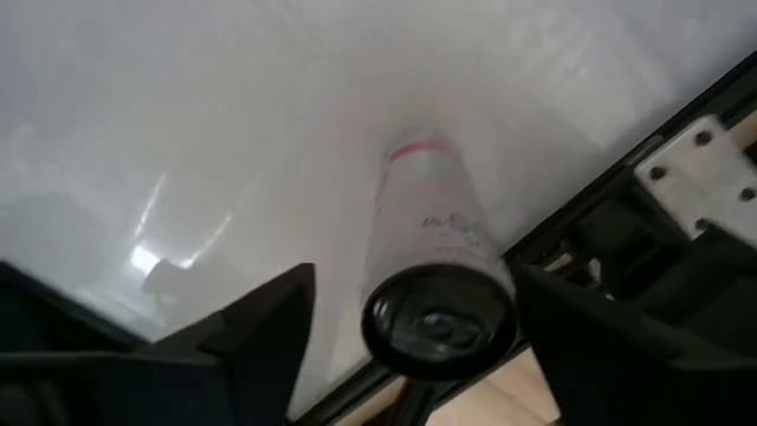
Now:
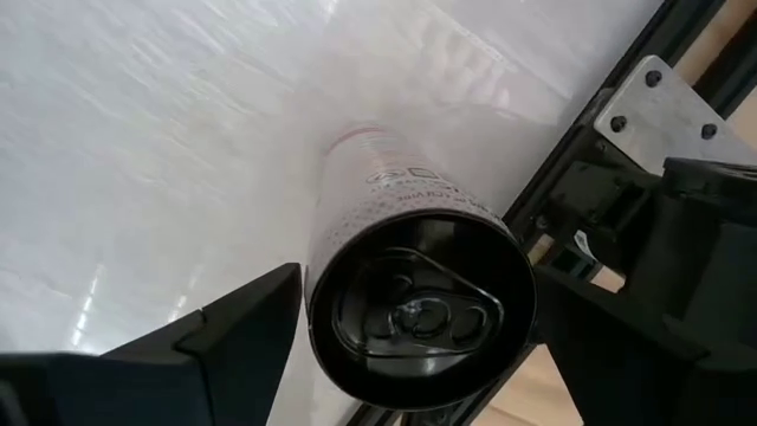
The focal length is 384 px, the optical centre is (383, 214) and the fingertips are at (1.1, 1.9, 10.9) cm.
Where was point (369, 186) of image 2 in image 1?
[418, 228]
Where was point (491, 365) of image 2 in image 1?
[474, 365]
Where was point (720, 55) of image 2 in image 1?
out of view
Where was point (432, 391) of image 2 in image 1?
[434, 370]
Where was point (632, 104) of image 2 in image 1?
[676, 159]
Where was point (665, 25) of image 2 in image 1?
[737, 83]
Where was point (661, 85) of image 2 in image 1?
[710, 146]
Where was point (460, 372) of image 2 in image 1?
[456, 364]
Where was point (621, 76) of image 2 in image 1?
[678, 125]
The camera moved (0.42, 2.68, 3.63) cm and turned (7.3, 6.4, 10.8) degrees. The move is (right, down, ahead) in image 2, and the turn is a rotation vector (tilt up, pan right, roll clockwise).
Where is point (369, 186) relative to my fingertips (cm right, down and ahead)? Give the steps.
Same point in image 1: (418, 228)
Lens distortion: small
With the camera's turn undone = (418, 228) rotated by (-7.3, -6.4, -10.8) degrees = (382, 274)
Disparity in y = 274 - 186 = 88 px
Pixels from centre = 274 - 214 = 60 px
Depth = (focal length * move down - pixels from centre * move ahead) / disparity = (384 * 2.68 - 60 * 3.63) / 88 = (1029.12 - 217.8) / 88 = 811.32 / 88 = 9.2 cm
Right of the camera = (x - centre x) * depth / focal length = (369 - 383) * 9.2 / 384 = -0.3 cm
Down from the camera = (y - centre y) * depth / focal length = (186 - 214) * 9.2 / 384 = -0.7 cm
Offset = (right, down, depth) - fingertips = (-0.3, -0.7, 9.2) - (1.1, 1.9, 10.9) = (-1.4, -2.6, -1.7) cm
Is that point where the fingertips would close? no
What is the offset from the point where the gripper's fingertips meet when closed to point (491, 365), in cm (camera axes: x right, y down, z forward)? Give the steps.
Same point in image 1: (474, 365)
Lens distortion: small
With the camera's turn undone = (474, 365) rotated by (-7.3, -6.4, -10.8) degrees = (466, 403)
Disparity in y = 403 - 365 = 38 px
Pixels from centre = 403 - 214 = 189 px
Depth = (focal length * move down - pixels from centre * move ahead) / disparity = (384 * 2.68 - 189 * 3.63) / 38 = (1029.12 - 686.07) / 38 = 343.05 / 38 = 9.0 cm
Right of the camera = (x - centre x) * depth / focal length = (491 - 383) * 9.0 / 384 = 2.5 cm
Down from the camera = (y - centre y) * depth / focal length = (365 - 214) * 9.0 / 384 = 3.5 cm
Offset = (right, down, depth) - fingertips = (2.5, 3.5, 9.0) - (1.1, 1.9, 10.9) = (1.4, 1.6, -1.9) cm
Is that point where the fingertips would close? yes
